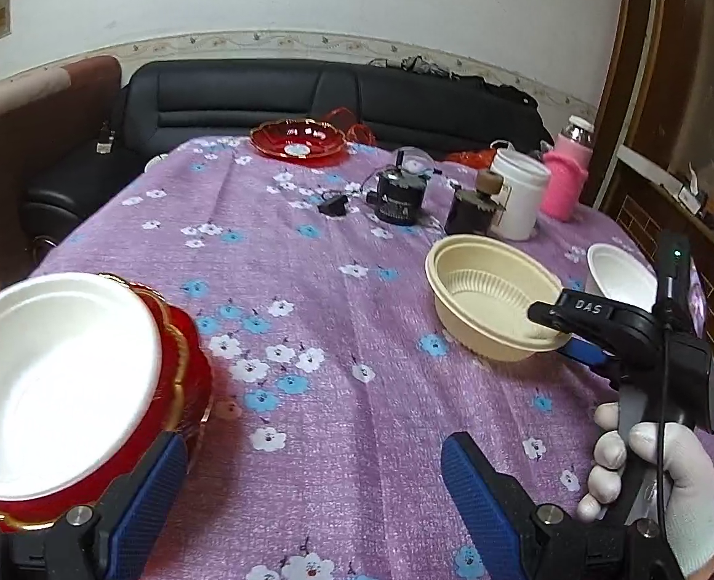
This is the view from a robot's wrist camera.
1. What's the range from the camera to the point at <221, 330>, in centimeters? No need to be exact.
28
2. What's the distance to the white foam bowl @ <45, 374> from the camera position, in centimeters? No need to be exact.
16
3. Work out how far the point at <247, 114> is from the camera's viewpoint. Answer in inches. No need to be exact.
52
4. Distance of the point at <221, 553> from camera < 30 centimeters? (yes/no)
Yes.
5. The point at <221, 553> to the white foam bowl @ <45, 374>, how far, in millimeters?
142
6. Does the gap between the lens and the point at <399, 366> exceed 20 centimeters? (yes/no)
Yes.
